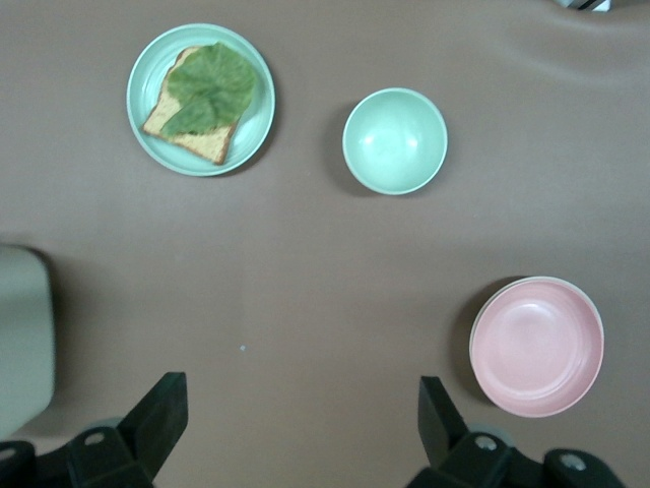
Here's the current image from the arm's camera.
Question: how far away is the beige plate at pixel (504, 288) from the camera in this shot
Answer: 55.2 cm.

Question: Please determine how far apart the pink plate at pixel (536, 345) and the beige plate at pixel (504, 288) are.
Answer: 10.3 cm.

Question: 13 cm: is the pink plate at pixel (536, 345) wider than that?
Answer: Yes.

